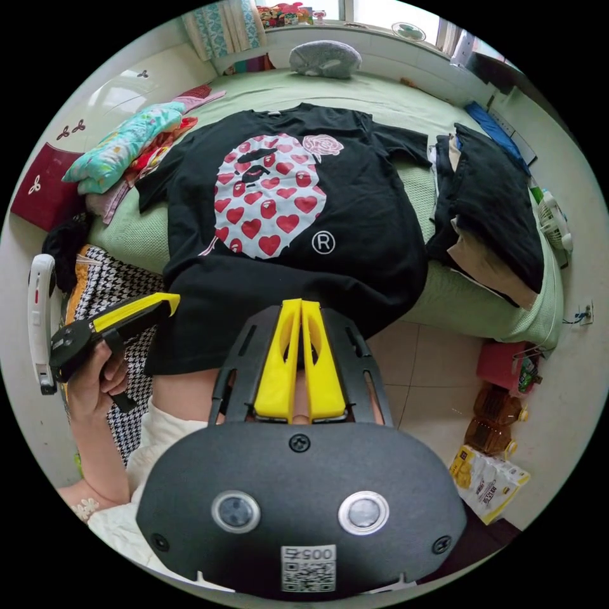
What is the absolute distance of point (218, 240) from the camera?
0.302 m

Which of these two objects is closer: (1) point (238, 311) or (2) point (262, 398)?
(2) point (262, 398)

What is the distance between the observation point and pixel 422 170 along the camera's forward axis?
282mm

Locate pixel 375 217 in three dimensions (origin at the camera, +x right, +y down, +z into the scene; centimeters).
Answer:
(11.9, -15.6, 26.8)

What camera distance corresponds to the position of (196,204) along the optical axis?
298 millimetres

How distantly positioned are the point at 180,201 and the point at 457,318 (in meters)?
0.642

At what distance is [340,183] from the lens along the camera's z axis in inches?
11.42

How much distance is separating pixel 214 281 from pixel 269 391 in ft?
0.701

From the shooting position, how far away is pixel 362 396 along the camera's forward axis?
62 millimetres

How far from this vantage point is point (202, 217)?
0.991 feet

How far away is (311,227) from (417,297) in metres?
0.219

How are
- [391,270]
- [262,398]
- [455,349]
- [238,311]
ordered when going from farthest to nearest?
1. [455,349]
2. [391,270]
3. [238,311]
4. [262,398]

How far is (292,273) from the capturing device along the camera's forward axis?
9.40 inches

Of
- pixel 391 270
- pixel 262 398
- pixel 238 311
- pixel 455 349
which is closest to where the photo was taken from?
pixel 262 398

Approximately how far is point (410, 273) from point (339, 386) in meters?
0.266

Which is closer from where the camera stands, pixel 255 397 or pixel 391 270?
pixel 255 397

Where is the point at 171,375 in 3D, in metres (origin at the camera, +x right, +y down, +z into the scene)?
(-0.216, 0.107, 0.223)

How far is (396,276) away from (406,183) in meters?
0.218

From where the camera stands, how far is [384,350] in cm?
68.9

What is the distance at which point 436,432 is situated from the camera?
60.2 centimetres

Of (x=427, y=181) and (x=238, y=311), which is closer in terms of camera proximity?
(x=238, y=311)

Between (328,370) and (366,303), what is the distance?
0.236m

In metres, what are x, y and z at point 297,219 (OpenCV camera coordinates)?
(-0.014, -0.153, 0.283)
